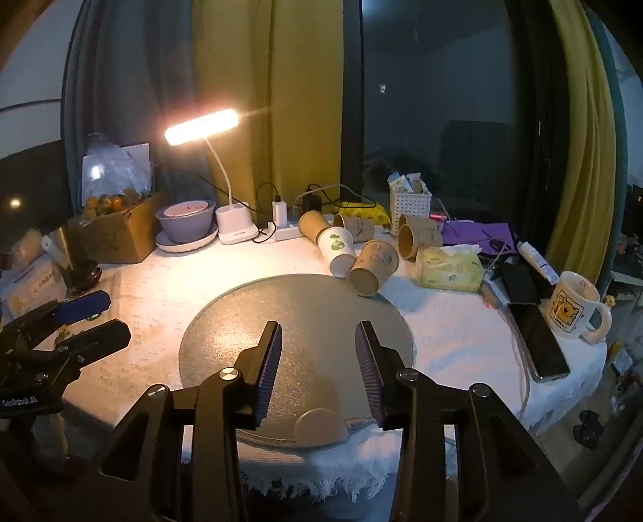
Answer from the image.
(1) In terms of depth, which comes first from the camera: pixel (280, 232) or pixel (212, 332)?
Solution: pixel (212, 332)
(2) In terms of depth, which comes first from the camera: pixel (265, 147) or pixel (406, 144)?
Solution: pixel (265, 147)
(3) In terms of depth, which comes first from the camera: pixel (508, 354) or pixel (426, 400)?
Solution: pixel (426, 400)
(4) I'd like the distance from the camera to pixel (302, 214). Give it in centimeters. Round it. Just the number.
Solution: 65
